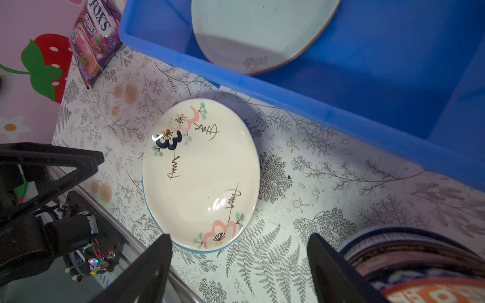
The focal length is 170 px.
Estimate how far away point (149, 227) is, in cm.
31.1
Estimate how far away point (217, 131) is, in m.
0.24
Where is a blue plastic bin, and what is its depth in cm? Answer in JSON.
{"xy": [388, 79], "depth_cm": 18.0}
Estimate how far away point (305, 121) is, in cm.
21.7
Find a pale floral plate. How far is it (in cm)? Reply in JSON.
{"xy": [201, 162], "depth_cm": 25.6}
